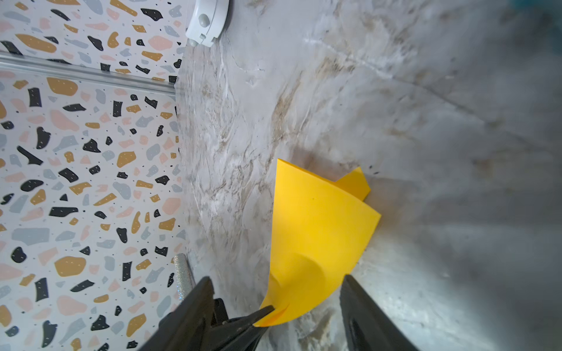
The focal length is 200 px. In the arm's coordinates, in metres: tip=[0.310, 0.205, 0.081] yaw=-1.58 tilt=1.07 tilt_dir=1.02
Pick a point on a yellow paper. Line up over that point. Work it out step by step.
Yellow paper: pixel (325, 222)
Where the gripper would land: (343, 260)
Offset right in the picture ≈ -0.011 m
Offset up in the picture ≈ 0.021 m
Picture right, in the arm's axes = (cos(yaw), sin(yaw)) = (cos(-1.58), sin(-1.58)) = (-0.009, -1.000)
Picture up, in the arm's axes = (-sin(yaw), cos(yaw)) = (1.000, -0.009)
Move = offset right · picture right + offset up · picture up = -0.011 · (-0.009, -1.000) + 0.021 · (1.000, -0.009) = (0.021, 0.011) m
New position = tip + move = (0.310, 0.205) + (0.021, 0.011) = (0.331, 0.216) m
Length of the move = √(0.021² + 0.011²) = 0.024 m
Lined up before moving (within 0.02 m)? 0.024 ≥ 0.02, so no
